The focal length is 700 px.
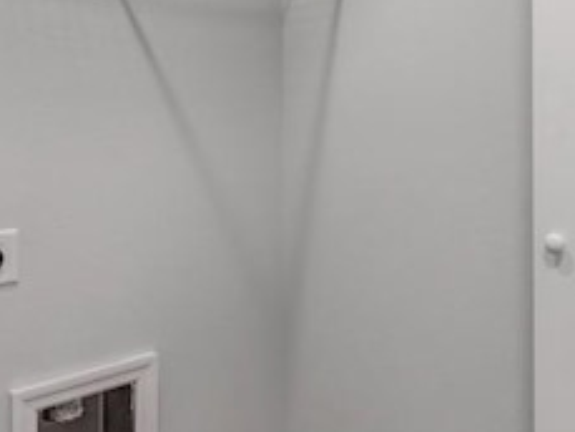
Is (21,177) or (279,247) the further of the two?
(279,247)

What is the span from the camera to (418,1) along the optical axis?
6.06 feet

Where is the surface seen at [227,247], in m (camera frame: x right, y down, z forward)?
(-0.17, 0.09, 2.18)

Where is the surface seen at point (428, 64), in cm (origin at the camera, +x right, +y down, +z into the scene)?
(39, -42, 185)

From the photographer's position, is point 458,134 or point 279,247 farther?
point 279,247

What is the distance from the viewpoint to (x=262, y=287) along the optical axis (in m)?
2.29

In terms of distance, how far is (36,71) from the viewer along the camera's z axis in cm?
174

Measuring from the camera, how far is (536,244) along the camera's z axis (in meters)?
1.45

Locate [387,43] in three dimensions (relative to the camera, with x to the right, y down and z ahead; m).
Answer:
(0.29, -0.49, 1.93)

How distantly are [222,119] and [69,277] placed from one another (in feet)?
2.06

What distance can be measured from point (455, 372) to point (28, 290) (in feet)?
3.61

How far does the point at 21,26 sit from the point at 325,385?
1.35 metres

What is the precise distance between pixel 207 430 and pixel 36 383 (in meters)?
0.58

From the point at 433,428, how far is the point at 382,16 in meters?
1.16

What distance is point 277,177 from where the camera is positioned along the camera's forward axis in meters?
2.30

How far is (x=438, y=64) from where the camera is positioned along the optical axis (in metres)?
1.82

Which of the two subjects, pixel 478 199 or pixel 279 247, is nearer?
pixel 478 199

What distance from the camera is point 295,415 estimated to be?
2.36 m

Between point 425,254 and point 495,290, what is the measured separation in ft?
0.75

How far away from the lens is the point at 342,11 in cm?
205

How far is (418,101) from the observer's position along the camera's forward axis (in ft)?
6.18
